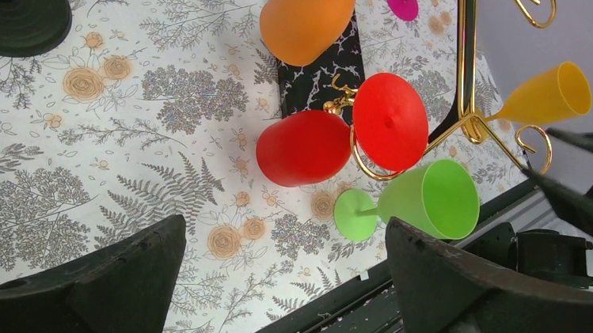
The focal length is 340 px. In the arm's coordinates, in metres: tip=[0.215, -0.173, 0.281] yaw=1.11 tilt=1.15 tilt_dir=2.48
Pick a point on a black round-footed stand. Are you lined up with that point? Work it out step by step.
Black round-footed stand: at (12, 19)
Spot straight below the gripper: (185, 245)
Offset right in the image ≈ -0.194 m
Offset up in the image ≈ 0.222 m
Image right, in the arm's axes = (cos(yaw), sin(yaw)) = (cos(1.11), sin(1.11)) = (0.445, 0.896)
Image up, in the arm's axes = (-sin(yaw), cos(yaw)) = (-0.896, 0.445)
Move = offset right × image right + offset up × image up = -0.194 × (0.445, 0.896) + 0.222 × (-0.896, 0.445) = (-0.285, -0.075) m
Target = tip + move = (0.215, -0.173) + (-0.285, -0.075) = (-0.070, -0.248) m
Length of the move = √((-0.285)² + (-0.075)²) = 0.295 m
Lined up (within 0.02 m)? 0.295 ≥ 0.02, so no
